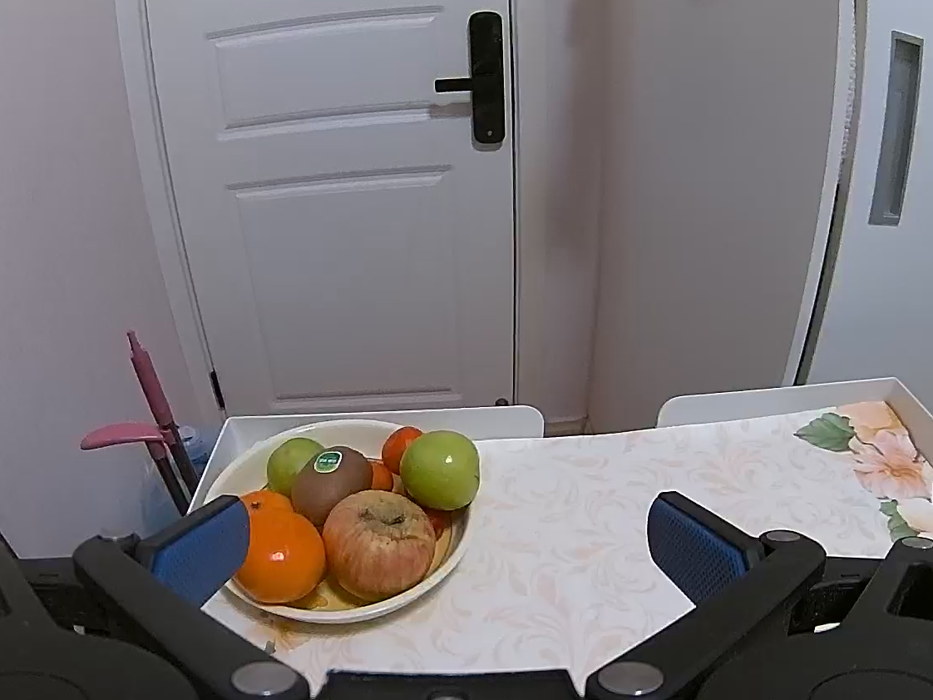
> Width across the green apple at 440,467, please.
5.2cm
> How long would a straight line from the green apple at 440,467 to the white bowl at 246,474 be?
16.6cm
